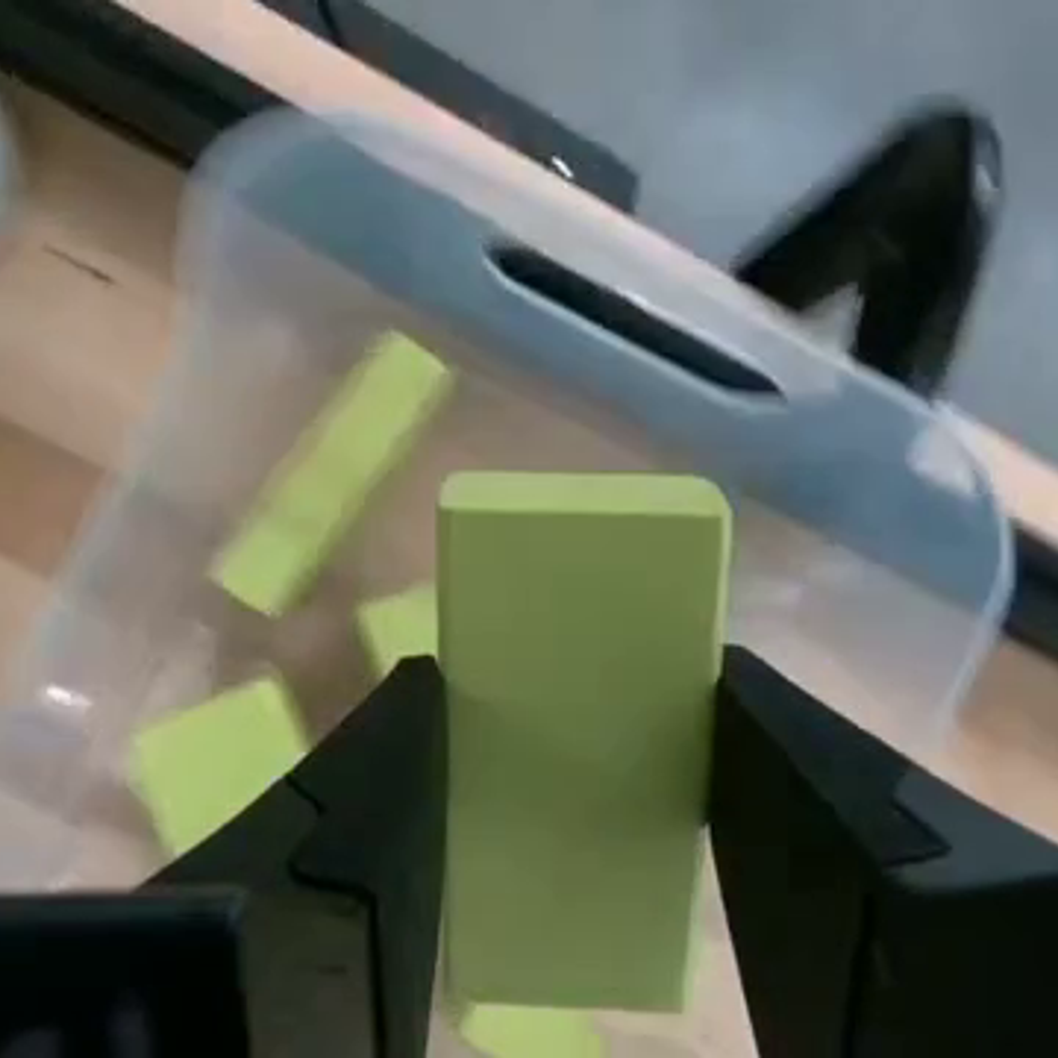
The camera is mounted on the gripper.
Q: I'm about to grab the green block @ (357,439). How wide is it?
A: around 0.7 in
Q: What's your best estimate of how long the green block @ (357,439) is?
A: around 2.4 in
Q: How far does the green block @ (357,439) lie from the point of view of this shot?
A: around 7.5 in
